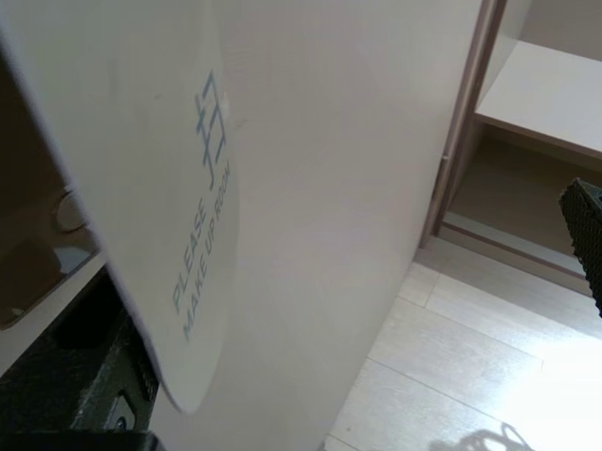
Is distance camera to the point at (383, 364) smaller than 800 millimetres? no
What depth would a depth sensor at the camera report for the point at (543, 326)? About 1066 millimetres.
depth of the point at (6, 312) It's roughly 138 millimetres from the lens.
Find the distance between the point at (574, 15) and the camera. Its depth is about 1158 millimetres.
